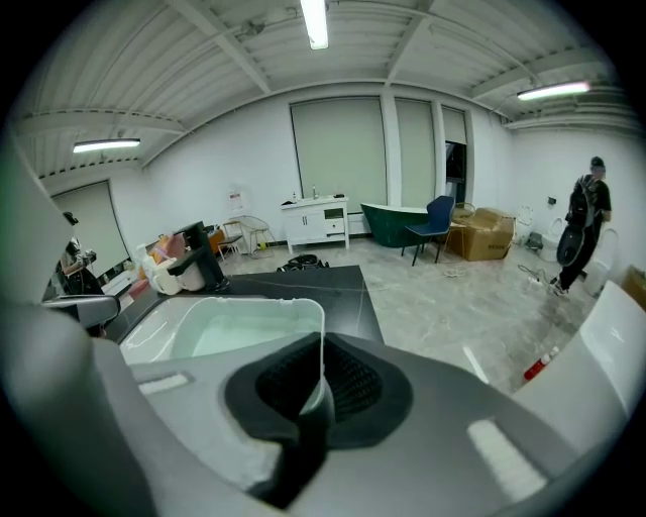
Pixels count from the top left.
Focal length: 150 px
closest between pixel (354, 257) and pixel (413, 282): Pixel (413, 282).
direct distance pixel (406, 158)–pixel (220, 144): 11.4 feet.
pixel (406, 158) camera distance: 7.5 feet.
farther one between pixel (289, 262) and pixel (366, 192): Pixel (366, 192).
pixel (290, 204) z distance from camera: 7.2 feet.
dist pixel (354, 257) to pixel (413, 282): 2.8 feet.
camera-to-pixel (220, 144) distance: 7.1 feet.
